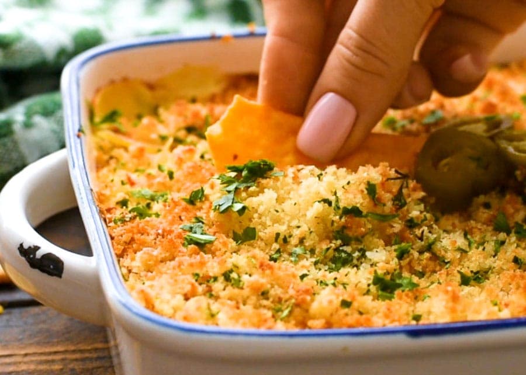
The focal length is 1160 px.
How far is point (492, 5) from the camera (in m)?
0.34
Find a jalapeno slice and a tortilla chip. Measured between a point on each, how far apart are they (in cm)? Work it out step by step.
Jalapeno slice: at (459, 167), depth ≈ 28.9 cm
Tortilla chip: at (280, 141), depth ≈ 29.3 cm
Offset in the image plane ≈ 4.5 cm
Depth offset = 29.3 - 28.9 = 0.4 cm
Straight-line distance = √(offset in the image plane² + depth offset²) = √(4.5² + 0.4²) = 4.5 cm
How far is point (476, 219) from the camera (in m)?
0.28
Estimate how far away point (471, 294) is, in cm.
24.8
